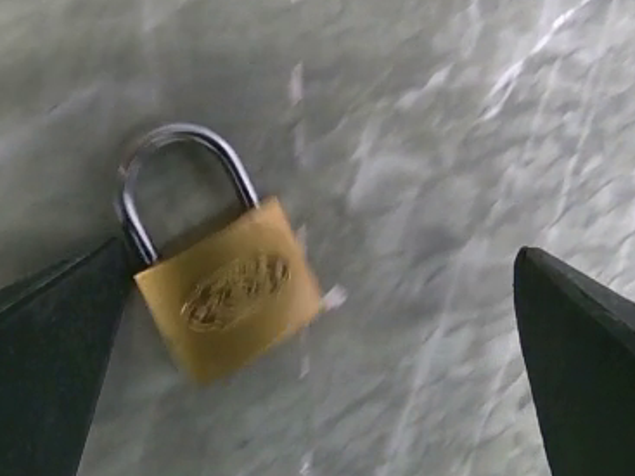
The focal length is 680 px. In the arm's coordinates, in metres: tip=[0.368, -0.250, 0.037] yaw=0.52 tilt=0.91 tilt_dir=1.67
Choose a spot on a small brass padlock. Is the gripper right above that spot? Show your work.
Small brass padlock: pixel (222, 284)
Spot straight below the gripper: (295, 250)
Error right in the picture ≈ -0.018 m
Error up in the picture ≈ -0.006 m
Picture right, in the arm's axes = (cos(yaw), sin(yaw)) = (cos(0.52), sin(0.52)) = (0.868, 0.497)
Picture up, in the arm's axes = (-sin(yaw), cos(yaw)) = (-0.497, 0.868)
Move = error right × picture right + error up × picture up = -0.018 × (0.868, 0.497) + (-0.006) × (-0.497, 0.868) = (-0.013, -0.014) m
New position = tip + move = (0.368, -0.250) + (-0.013, -0.014) = (0.355, -0.264) m
Distance to move = √((-0.013)² + (-0.014)²) = 0.019 m
Lined up (within 0.02 m)? 0.019 < 0.02, so yes
